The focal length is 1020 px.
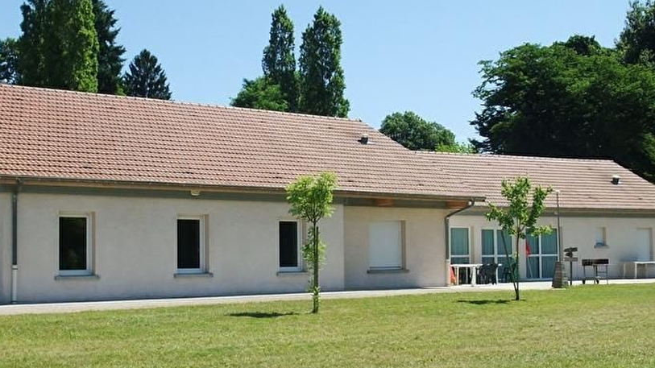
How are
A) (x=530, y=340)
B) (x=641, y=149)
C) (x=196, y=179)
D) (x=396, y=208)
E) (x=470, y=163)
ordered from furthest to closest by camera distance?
(x=641, y=149), (x=470, y=163), (x=396, y=208), (x=196, y=179), (x=530, y=340)

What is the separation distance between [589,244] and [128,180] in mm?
18337

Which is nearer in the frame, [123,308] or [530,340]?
[530,340]

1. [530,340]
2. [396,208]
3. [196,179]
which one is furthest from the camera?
[396,208]

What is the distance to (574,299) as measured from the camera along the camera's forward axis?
75.1ft

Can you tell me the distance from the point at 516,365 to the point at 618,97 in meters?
42.9

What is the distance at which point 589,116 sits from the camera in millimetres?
53043

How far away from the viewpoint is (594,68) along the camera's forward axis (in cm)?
5426

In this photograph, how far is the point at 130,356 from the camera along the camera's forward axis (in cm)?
1179

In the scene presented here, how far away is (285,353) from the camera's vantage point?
12.2 metres

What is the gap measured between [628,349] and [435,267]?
16042mm

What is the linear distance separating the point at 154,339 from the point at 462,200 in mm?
15885

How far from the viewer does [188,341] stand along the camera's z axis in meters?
13.3

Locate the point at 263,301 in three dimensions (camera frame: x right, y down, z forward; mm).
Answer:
(-1381, 2512, 21675)

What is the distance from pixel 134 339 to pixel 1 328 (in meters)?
2.62

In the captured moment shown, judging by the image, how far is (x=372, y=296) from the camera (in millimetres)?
23143

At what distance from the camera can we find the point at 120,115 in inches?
1013

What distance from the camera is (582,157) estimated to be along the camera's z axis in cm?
5381

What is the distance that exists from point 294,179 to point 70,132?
18.5 feet

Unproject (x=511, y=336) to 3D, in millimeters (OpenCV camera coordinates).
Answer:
(2590, 2142, 14387)

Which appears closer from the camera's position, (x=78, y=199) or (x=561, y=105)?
(x=78, y=199)

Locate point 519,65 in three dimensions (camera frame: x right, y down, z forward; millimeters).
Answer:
(10657, -6594, 57029)

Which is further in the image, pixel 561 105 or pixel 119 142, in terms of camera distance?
pixel 561 105
